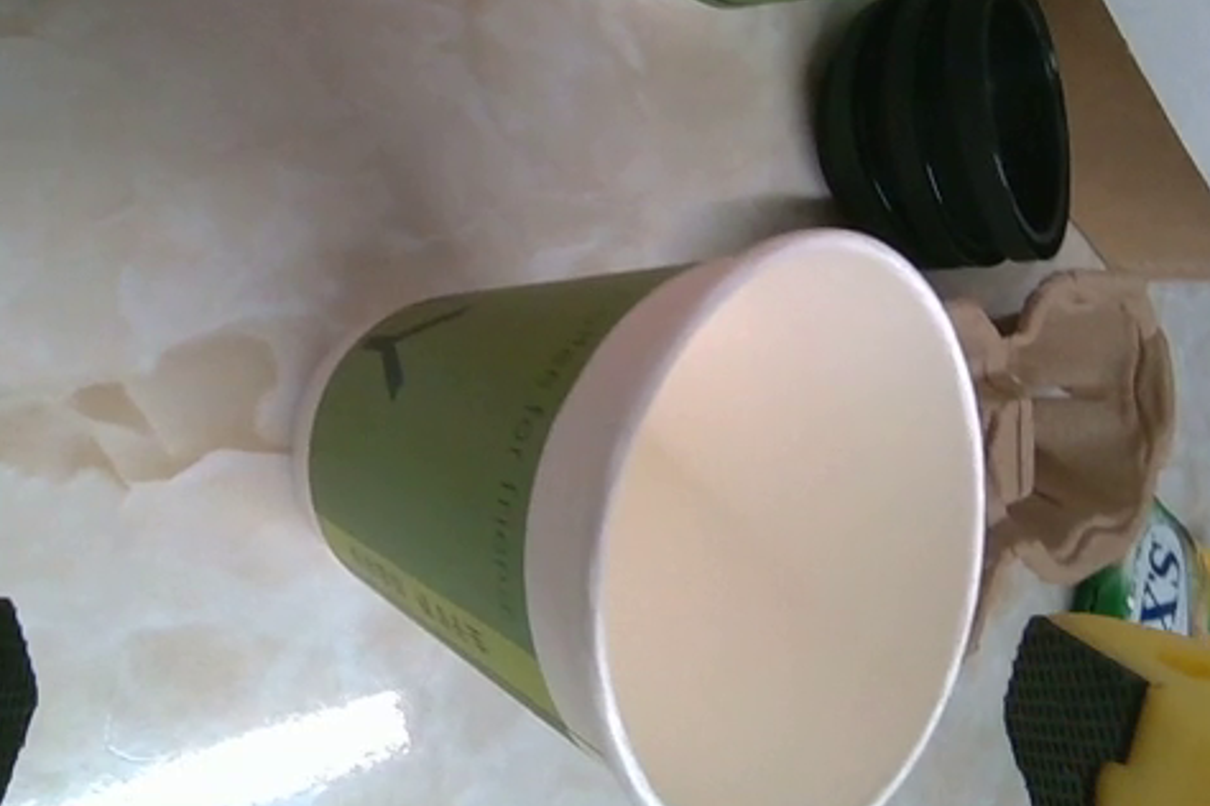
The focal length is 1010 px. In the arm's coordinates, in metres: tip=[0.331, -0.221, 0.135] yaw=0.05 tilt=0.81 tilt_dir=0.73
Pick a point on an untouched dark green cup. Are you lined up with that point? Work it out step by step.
Untouched dark green cup: at (440, 488)
Spot straight below the gripper: (111, 481)
Gap right in the picture ~ 0.025 m
Gap up in the picture ~ 0.007 m
Picture right, in the arm's axes = (cos(yaw), sin(yaw)) = (cos(0.05), sin(0.05)) = (0.999, 0.050)
Picture up, in the arm's axes = (-sin(yaw), cos(yaw)) = (-0.050, 0.999)
Move = gap right * picture right + gap up * picture up = 0.025 * (0.999, 0.050) + 0.007 * (-0.050, 0.999) = (0.025, 0.008) m
Goal = tip + move = (0.331, -0.221) + (0.025, 0.008) = (0.356, -0.213) m
Distance to move = sqrt(0.025**2 + 0.008**2) = 0.026 m
Lined up (within 0.02 m)? 0.026 >= 0.02, so no
